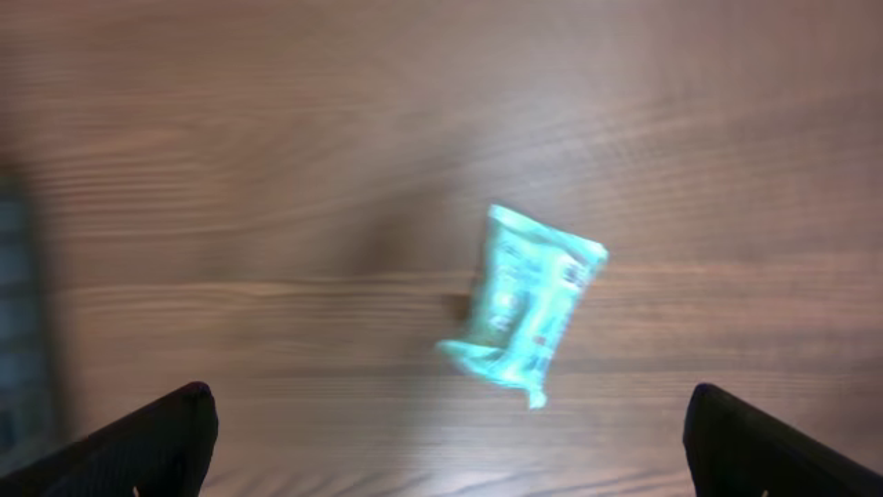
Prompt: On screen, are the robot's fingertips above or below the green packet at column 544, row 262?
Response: In the picture, the robot's fingertips are below the green packet at column 544, row 262.

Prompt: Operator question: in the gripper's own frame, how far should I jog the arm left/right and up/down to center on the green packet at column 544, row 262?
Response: It's 7.3 cm right and 7.7 cm down.

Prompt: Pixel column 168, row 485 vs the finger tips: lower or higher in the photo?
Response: In the photo, pixel column 168, row 485 appears lower than the finger tips.

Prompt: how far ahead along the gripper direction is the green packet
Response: 21.4 cm along the approach axis.

